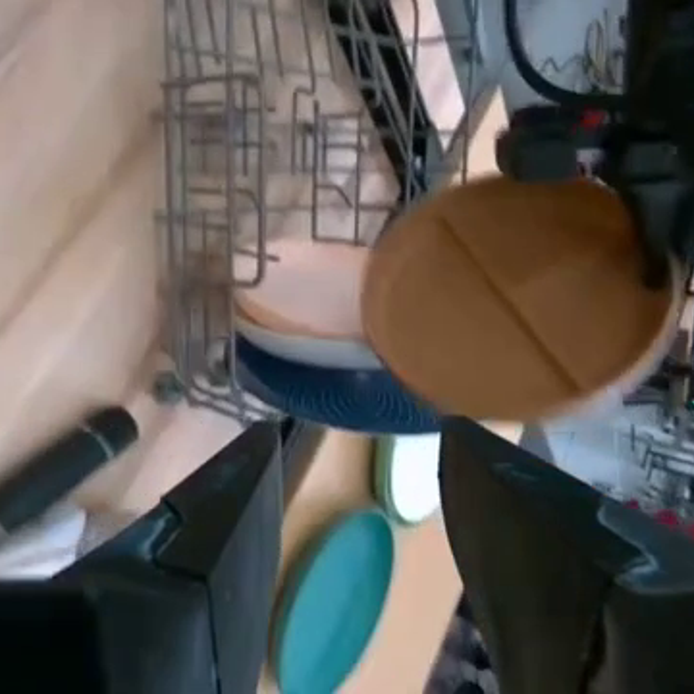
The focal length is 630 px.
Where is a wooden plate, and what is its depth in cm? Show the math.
Location: (519, 328)
Edge pixels: (363, 293), (677, 307)
Size in pixels = sqrt((677 - 363)^2 + (307 - 293)^2) = 314 px
Real size: about 18.5 cm
Depth = focal length * real size / size in pixels = 630 * 18.5 / 314 = 37.1 cm
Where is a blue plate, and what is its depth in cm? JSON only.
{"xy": [347, 398], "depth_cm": 43.7}
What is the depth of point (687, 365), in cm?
309.3
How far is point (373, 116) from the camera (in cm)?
67.2
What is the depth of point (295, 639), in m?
0.768
